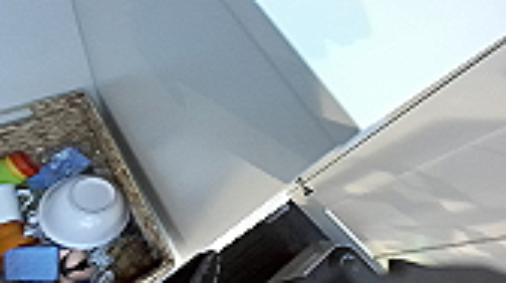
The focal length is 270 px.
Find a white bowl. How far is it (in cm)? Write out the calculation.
Location: (82, 212)
Endpoints: (82, 176), (82, 248)
Size in pixels = 248 − 176 = 72 px
Physical size ≈ 16.0 cm
Depth = focal length × physical size ÷ size in pixels = 270 × 16.0 ÷ 72 = 60.0 cm
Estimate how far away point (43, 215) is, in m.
0.59
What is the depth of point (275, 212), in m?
0.94
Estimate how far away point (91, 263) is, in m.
0.61
